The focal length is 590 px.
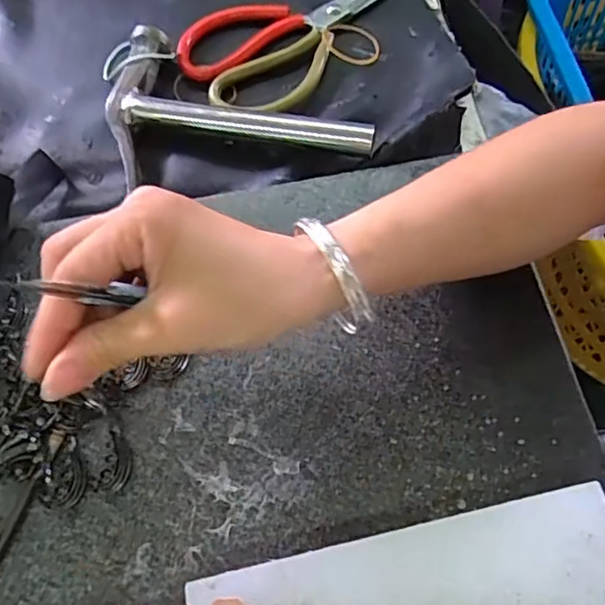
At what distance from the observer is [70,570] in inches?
11.59

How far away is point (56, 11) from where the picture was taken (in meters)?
0.493

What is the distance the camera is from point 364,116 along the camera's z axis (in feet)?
1.387

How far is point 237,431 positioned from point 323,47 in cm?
29.1

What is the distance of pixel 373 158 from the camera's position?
39.4cm

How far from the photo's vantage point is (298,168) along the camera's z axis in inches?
15.99

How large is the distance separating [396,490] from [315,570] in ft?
0.200

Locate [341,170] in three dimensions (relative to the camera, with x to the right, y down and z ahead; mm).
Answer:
(27, -89, 398)

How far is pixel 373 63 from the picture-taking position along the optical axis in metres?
0.444

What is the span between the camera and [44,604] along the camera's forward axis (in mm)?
289

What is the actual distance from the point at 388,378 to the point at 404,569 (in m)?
0.100

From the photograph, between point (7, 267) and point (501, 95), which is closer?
point (7, 267)

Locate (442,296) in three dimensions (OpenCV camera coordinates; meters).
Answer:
(0.082, -0.003, 0.341)

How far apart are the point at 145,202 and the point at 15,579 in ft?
0.642

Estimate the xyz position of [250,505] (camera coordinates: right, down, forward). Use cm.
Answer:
(-2.6, 10.3, 30.2)

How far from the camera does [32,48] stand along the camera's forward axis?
18.68 inches

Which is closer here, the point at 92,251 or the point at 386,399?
the point at 92,251

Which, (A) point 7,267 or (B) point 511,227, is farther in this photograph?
(A) point 7,267

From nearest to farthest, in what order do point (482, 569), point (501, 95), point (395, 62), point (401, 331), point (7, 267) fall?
point (482, 569), point (401, 331), point (7, 267), point (395, 62), point (501, 95)

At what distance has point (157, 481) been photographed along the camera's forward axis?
1.016 feet

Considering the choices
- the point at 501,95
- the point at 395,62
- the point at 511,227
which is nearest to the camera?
the point at 511,227

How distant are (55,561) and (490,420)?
0.229m

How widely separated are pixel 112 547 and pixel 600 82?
0.703 meters
